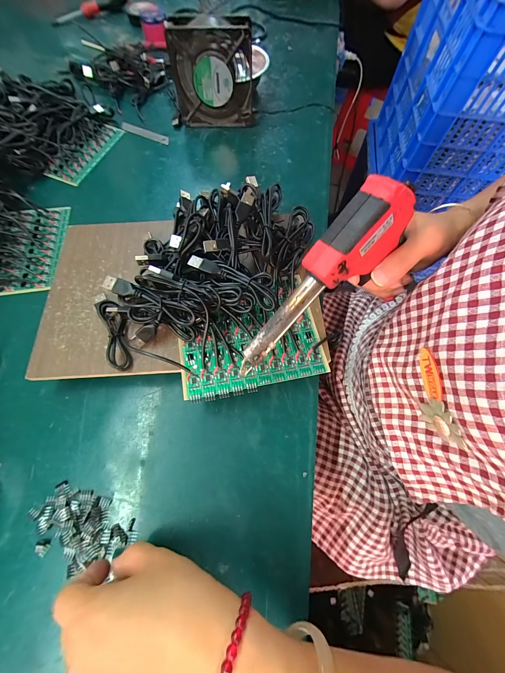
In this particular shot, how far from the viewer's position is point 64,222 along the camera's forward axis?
0.38m

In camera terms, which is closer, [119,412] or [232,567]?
[232,567]

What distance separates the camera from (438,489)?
0.751 ft

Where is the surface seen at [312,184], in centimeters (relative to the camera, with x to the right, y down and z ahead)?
(9.3, -23.5, 41.0)

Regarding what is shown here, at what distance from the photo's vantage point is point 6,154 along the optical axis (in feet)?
1.22

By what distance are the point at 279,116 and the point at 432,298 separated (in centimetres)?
44.8

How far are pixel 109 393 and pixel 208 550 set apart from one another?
18.0 cm

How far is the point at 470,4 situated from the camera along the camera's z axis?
50.0 cm

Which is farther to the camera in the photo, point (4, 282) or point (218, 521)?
point (4, 282)

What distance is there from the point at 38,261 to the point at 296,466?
0.40m

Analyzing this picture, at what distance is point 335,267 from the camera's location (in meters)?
0.19

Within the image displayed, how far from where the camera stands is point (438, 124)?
58.3 cm

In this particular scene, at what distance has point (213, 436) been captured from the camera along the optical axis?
0.881ft

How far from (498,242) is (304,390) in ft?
0.64

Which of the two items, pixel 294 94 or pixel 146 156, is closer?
pixel 146 156

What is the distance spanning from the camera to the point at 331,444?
33.9 centimetres

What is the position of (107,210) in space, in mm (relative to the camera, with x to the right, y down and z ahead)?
(-215, -187, 393)

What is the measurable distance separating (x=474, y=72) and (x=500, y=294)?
638 mm

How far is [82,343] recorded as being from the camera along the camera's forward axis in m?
0.27

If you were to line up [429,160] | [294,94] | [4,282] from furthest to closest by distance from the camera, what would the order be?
[429,160] → [294,94] → [4,282]

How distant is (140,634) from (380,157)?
113.7cm

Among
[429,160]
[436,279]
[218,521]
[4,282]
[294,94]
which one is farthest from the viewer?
[429,160]

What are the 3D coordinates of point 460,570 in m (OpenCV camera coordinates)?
(0.260, 0.292, 0.330)
